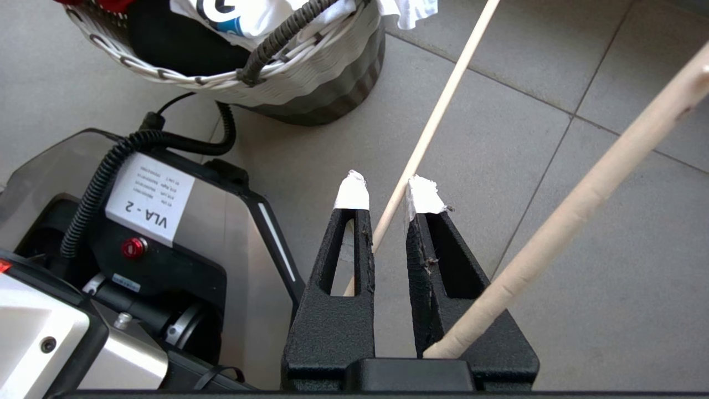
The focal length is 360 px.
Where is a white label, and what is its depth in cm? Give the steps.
Pixel: (150, 199)
Opposite edges: (114, 181), (183, 212)
Apparent size = √((183 − 114)² + (212 − 181)²) = 76 px
Physical size ≈ 10.1 cm
Distance = focal length × physical size ÷ apparent size = 360 × 10.1 ÷ 76 = 47.8 cm
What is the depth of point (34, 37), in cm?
74.3
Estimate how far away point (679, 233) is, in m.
0.622
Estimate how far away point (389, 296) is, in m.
0.688
